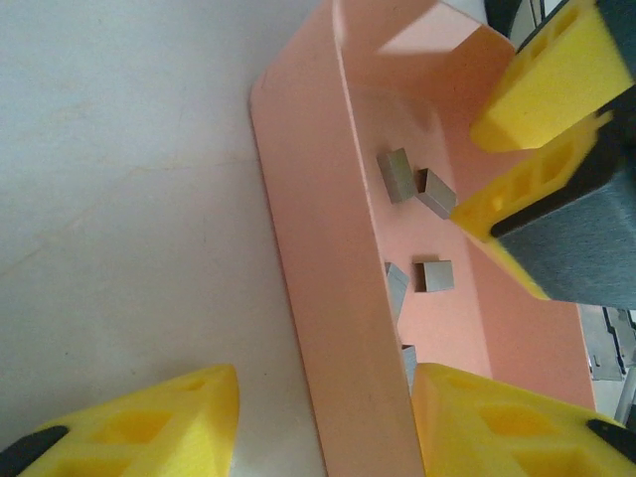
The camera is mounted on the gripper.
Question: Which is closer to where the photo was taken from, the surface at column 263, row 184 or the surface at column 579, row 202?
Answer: surface at column 579, row 202

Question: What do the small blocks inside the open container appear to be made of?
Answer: Grey metal

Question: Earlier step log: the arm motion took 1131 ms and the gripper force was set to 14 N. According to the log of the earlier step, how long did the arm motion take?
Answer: The arm motion took 1131 ms.

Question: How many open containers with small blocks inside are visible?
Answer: One container

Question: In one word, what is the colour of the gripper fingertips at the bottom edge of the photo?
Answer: Yellow

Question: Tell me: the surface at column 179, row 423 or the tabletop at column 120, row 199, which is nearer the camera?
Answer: surface at column 179, row 423

